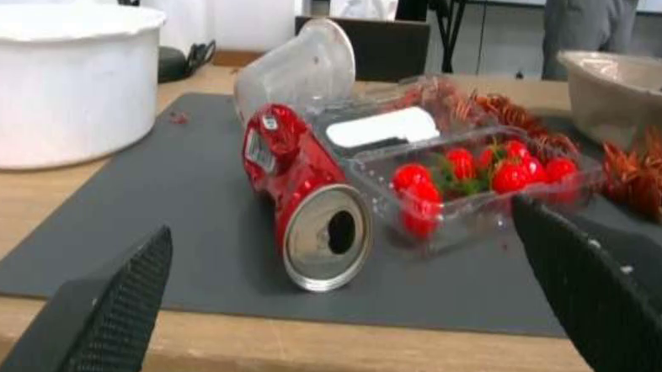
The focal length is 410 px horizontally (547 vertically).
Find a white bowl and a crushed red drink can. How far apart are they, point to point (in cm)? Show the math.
White bowl: pixel (617, 98), depth: about 44.8 cm
Crushed red drink can: pixel (322, 225), depth: about 23.2 cm
Difference across the image: about 34.4 cm
Depth difference = 44.8 - 23.2 = 21.6 cm
Total distance = sqrt(difference across the image^2 + depth difference^2) = sqrt(34.4^2 + 21.6^2) = 40.6 cm
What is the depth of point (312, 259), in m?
0.237
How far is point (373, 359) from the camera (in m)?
0.204
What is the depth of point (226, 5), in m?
0.761
